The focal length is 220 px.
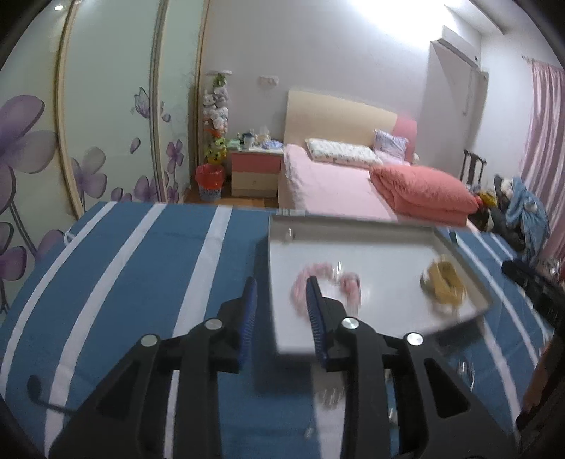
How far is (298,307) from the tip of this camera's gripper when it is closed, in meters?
0.105

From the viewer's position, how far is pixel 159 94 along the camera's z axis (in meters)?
1.001

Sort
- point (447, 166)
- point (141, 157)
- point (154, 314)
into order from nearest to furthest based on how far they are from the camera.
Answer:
point (154, 314)
point (141, 157)
point (447, 166)

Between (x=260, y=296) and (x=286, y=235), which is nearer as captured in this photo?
(x=260, y=296)

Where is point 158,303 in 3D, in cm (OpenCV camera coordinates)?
(-13.7, 8.1, 20.3)

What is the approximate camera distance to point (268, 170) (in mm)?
1877

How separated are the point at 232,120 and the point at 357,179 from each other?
133.2 centimetres

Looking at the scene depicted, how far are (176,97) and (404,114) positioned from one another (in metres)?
2.285

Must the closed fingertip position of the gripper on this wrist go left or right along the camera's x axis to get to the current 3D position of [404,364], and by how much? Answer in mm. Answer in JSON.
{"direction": "right", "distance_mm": 43}

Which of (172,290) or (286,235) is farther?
(286,235)

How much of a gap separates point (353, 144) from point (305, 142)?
1.640ft

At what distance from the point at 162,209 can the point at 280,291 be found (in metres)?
0.274

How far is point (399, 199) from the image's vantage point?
1.142 meters

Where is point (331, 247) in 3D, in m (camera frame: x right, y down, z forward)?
(0.073, 0.026, 0.318)

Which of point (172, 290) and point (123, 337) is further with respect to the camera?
point (172, 290)

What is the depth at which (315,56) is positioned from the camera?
1.585 m

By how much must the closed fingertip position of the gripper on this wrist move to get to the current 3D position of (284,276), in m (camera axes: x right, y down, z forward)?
(0.003, 0.022, 0.130)

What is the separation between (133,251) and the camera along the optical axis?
0.261 meters

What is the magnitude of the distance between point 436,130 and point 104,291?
3071 mm

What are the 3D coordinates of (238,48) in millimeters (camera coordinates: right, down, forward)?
(-414, -1730, 1500)

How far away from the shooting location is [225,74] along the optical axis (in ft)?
5.105

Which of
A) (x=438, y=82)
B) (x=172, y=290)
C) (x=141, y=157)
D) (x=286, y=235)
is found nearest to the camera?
(x=172, y=290)

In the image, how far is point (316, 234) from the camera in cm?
33.0

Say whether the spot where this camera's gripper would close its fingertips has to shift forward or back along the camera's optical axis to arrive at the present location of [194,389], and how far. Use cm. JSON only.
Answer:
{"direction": "back", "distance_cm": 8.6}

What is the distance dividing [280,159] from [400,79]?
1666 millimetres

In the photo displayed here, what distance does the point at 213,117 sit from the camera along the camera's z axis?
1696 millimetres

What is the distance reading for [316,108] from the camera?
6.035 feet
